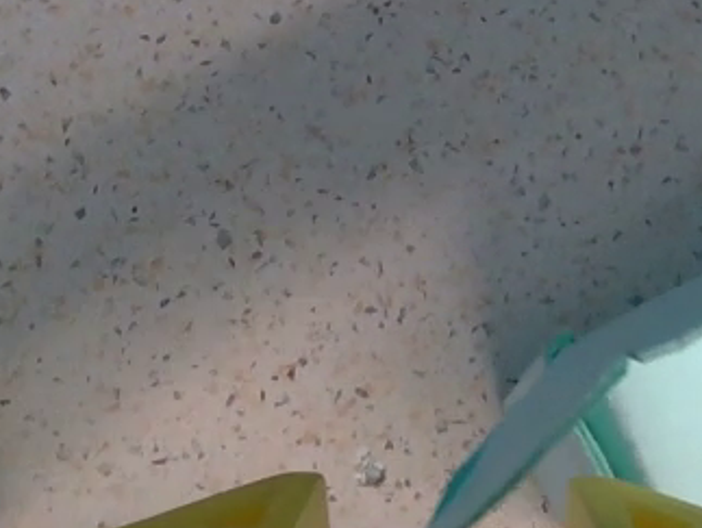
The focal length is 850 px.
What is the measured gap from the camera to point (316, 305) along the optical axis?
225 mm

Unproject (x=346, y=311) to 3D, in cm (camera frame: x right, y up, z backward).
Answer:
(-0.1, -1.2, -22.4)

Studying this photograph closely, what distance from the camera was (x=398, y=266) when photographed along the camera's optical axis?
224 mm

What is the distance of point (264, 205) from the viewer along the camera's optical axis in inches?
9.01

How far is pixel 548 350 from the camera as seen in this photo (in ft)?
0.704

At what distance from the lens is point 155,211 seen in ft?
0.759

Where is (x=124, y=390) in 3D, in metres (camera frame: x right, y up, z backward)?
(-0.058, -0.032, -0.227)

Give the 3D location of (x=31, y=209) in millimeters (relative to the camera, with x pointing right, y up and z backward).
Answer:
(-85, 15, -234)

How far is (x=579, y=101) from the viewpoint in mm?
225

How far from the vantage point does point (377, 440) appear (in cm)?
22.0

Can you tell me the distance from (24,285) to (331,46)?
10.3 centimetres

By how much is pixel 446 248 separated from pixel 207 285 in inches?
2.50

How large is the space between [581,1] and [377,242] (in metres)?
0.089

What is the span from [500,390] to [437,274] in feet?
0.111

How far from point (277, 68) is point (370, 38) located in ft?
0.089

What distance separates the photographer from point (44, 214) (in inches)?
9.20

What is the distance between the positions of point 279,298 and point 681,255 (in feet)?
0.351

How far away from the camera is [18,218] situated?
0.234 m
